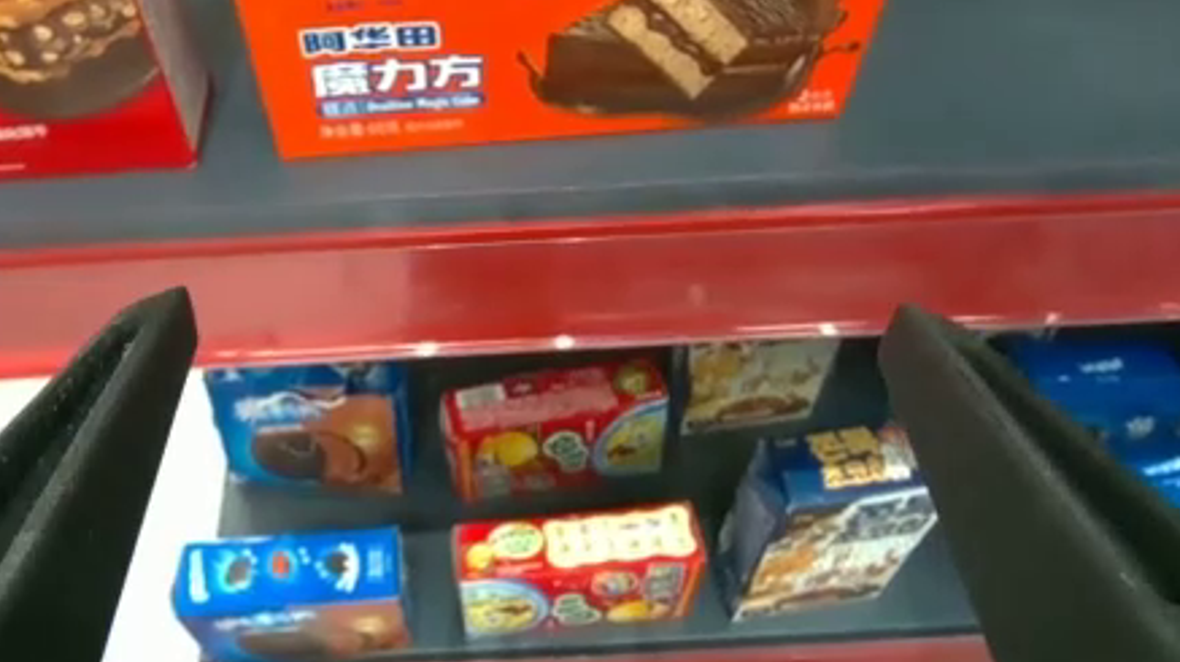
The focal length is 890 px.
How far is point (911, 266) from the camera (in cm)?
24.8
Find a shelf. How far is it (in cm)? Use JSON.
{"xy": [1116, 139], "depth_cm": 24.9}
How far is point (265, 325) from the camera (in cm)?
24.8
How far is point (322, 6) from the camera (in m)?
0.21
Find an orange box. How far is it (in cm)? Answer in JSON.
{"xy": [565, 4], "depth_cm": 21.8}
